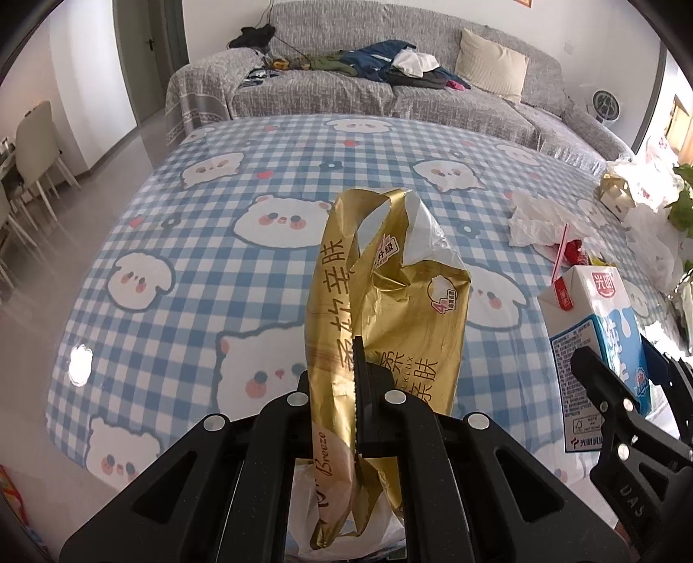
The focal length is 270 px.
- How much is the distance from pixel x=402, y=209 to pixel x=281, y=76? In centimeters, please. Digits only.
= 117.4
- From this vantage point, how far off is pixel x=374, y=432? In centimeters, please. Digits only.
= 6.6
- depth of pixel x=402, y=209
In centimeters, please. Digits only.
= 12.5
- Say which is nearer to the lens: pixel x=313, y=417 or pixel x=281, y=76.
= pixel x=313, y=417
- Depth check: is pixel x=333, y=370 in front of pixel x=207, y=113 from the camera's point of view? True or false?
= true
